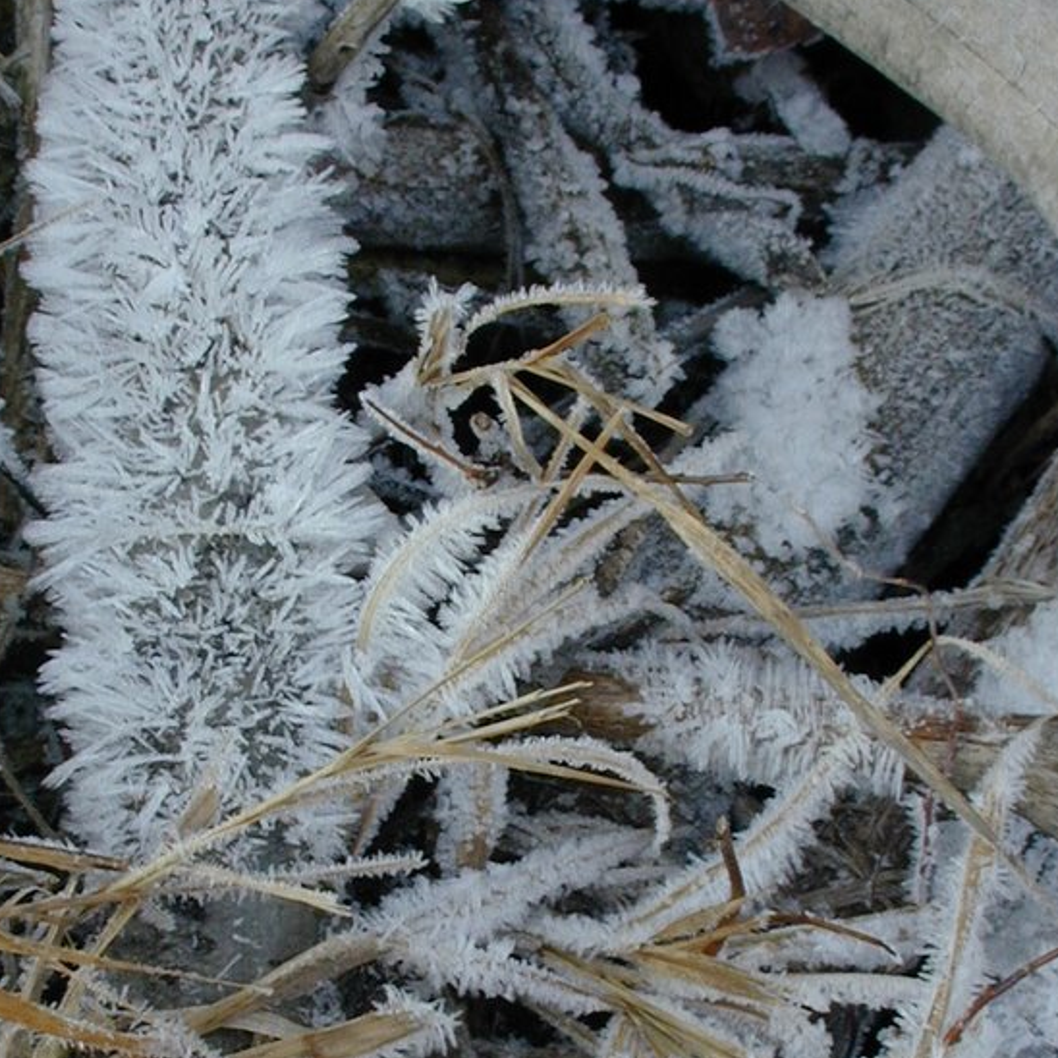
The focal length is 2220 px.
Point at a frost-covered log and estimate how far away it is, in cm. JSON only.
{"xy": [889, 371], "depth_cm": 74.7}
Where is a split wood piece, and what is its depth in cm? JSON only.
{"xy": [33, 70], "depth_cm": 71.0}
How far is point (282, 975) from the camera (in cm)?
64.3
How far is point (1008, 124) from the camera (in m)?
0.648
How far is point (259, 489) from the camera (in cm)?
65.9
